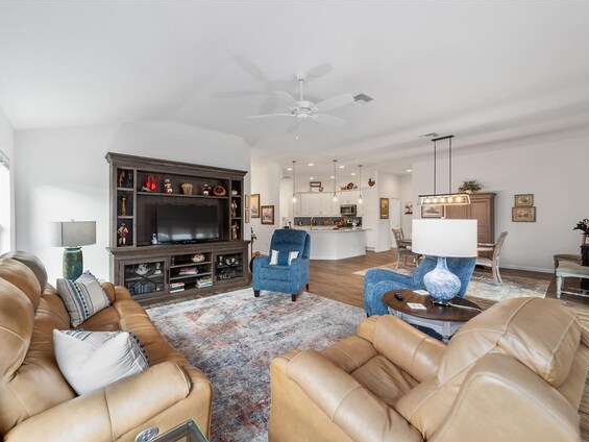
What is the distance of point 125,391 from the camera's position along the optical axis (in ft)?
3.47

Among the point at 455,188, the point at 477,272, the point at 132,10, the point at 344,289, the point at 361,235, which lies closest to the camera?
the point at 132,10

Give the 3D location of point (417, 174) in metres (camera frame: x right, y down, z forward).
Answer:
(3.51, -1.33, 8.08)

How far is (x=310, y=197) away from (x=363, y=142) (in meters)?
5.34

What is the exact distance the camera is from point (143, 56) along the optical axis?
2.34 meters

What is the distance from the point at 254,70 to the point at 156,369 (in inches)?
107

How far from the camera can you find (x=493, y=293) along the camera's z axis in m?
4.68

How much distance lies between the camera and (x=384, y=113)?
414cm

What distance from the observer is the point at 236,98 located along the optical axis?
351 cm

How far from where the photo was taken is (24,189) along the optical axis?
3383 millimetres

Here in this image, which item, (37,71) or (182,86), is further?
(182,86)

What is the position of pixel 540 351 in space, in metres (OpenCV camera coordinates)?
(0.68, 0.36, 0.79)

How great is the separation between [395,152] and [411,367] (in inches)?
242

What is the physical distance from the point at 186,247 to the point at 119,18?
3090 millimetres

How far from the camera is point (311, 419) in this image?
3.86ft

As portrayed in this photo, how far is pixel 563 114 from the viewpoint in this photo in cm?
443

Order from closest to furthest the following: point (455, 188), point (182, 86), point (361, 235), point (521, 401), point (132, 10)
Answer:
1. point (521, 401)
2. point (132, 10)
3. point (182, 86)
4. point (455, 188)
5. point (361, 235)

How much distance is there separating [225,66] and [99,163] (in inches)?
98.8

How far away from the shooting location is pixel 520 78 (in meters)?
3.19

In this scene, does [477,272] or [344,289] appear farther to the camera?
[477,272]

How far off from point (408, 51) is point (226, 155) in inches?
138

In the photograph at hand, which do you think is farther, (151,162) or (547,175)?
(547,175)

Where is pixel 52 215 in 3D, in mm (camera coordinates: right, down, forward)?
(-3219, -77, 3552)
